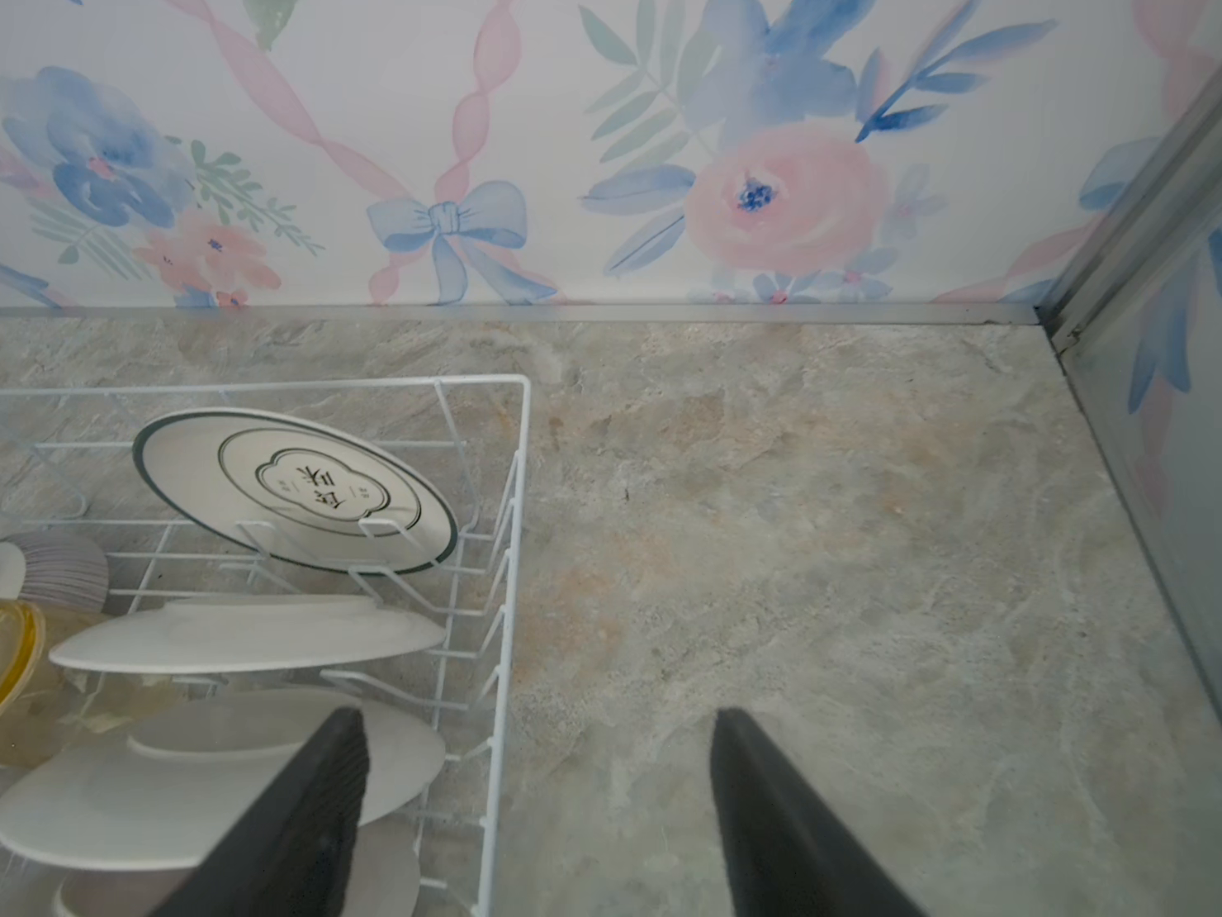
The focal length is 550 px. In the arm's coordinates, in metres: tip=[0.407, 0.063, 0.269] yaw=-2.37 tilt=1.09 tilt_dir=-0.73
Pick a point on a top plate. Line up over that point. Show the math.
Top plate: pixel (285, 485)
Going straight down, the gripper lands at: (596, 809)
Error right in the picture ≈ -0.170 m
Error up in the picture ≈ 0.152 m
Picture right, in the arm's axes = (cos(yaw), sin(yaw)) = (cos(-2.37), sin(-2.37)) = (-0.717, -0.697)
Picture up, in the arm's axes = (-sin(yaw), cos(yaw)) = (0.697, -0.717)
Move = error right × picture right + error up × picture up = -0.170 × (-0.717, -0.697) + 0.152 × (0.697, -0.717) = (0.228, 0.010) m
New position = tip + move = (0.407, 0.063) + (0.228, 0.010) = (0.635, 0.073) m
Distance to move = √(0.228² + 0.010²) = 0.228 m
Already lined up (within 0.02 m)? 0.228 ≥ 0.02, so no
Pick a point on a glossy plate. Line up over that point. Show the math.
Glossy plate: pixel (136, 801)
Going straight down, the gripper lands at: (596, 809)
Error right in the picture ≈ -0.161 m
Error up in the picture ≈ 0.000 m
Picture right, in the arm's axes = (cos(yaw), sin(yaw)) = (cos(-2.37), sin(-2.37)) = (-0.717, -0.697)
Picture up, in the arm's axes = (-sin(yaw), cos(yaw)) = (0.697, -0.717)
Move = error right × picture right + error up × picture up = -0.161 × (-0.717, -0.697) + 0.000 × (0.697, -0.717) = (0.115, 0.112) m
New position = tip + move = (0.407, 0.063) + (0.115, 0.112) = (0.522, 0.175) m
Distance to move = √(0.115² + 0.112²) = 0.161 m
Already lined up (within 0.02 m)? 0.161 ≥ 0.02, so no
